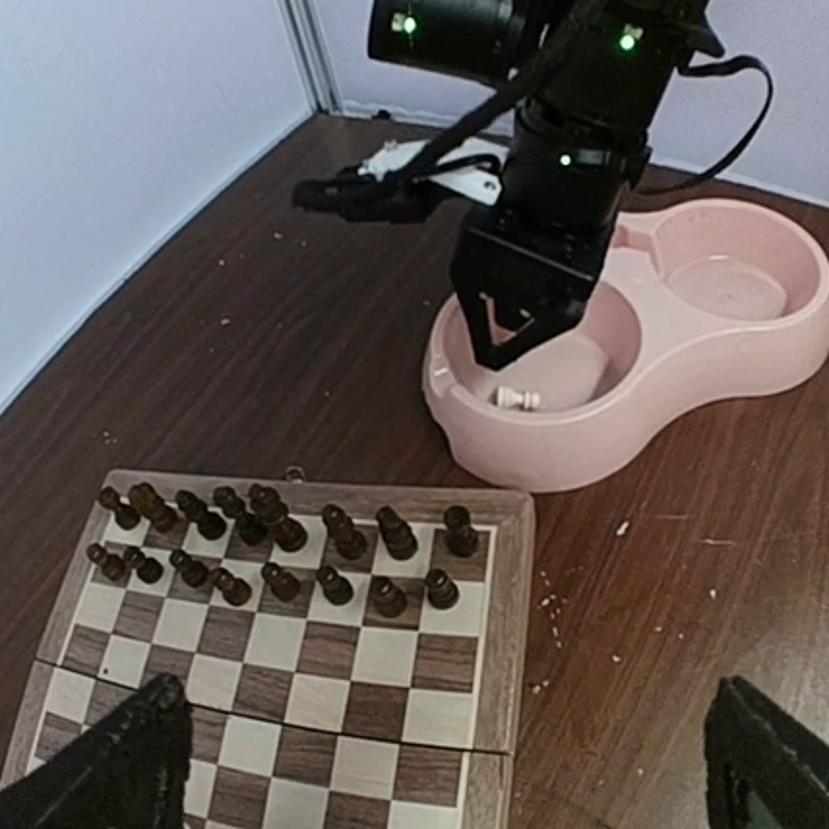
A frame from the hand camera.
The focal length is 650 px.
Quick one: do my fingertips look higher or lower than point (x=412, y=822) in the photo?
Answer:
higher
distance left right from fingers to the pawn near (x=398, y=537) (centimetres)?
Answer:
left: 2.7 centimetres
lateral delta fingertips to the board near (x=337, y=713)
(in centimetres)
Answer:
left: 5.5 centimetres
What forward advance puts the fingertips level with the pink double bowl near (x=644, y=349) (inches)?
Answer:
11.2 inches
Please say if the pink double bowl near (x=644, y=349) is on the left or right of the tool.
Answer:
right
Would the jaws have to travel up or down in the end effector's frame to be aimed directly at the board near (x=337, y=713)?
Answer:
down
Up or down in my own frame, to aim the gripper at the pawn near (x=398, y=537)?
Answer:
down
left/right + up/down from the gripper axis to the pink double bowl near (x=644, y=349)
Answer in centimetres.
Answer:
right: 11.3 centimetres; down: 4.7 centimetres
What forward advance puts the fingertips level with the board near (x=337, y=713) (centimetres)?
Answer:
13.5 centimetres
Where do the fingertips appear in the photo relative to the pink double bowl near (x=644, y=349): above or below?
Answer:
below
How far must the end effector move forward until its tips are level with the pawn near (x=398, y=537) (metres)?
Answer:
0.200 metres
